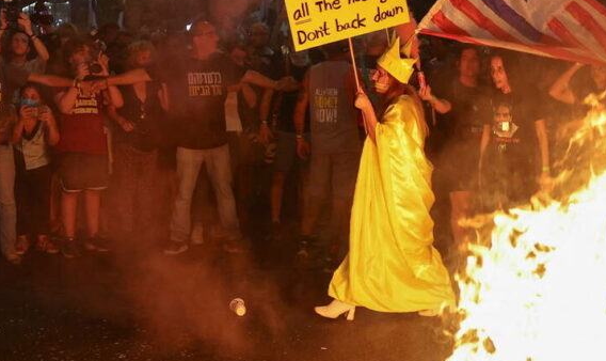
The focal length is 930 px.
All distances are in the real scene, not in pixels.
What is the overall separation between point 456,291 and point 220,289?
1.90 m

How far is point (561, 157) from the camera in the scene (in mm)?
7996

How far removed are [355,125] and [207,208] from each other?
1.84 meters

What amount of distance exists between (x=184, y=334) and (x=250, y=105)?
375 centimetres

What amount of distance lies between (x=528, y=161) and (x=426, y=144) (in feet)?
3.79

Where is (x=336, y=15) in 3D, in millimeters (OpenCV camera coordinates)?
(236, -1159, 6529)

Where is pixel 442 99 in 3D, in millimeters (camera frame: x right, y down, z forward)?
(1180, -682, 7842)

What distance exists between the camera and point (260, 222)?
1017 centimetres

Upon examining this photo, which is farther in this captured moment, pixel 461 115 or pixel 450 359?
pixel 461 115

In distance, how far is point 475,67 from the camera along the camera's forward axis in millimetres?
7837

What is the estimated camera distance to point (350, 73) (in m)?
8.10

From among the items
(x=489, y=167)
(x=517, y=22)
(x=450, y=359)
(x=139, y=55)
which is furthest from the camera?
(x=139, y=55)

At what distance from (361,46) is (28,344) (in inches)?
225

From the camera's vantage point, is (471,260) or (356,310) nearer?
(471,260)

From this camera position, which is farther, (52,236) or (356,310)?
(52,236)

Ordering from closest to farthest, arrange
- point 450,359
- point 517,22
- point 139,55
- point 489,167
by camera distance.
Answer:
point 450,359
point 517,22
point 489,167
point 139,55

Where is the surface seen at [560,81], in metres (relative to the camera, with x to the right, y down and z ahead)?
(2.24, -0.86, 7.99)

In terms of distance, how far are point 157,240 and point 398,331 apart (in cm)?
363

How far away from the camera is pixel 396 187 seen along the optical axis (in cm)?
646

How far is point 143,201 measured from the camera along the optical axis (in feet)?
31.3

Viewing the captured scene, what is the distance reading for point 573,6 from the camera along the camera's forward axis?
626 cm

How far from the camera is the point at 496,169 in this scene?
777 centimetres

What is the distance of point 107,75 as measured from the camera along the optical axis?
9184mm
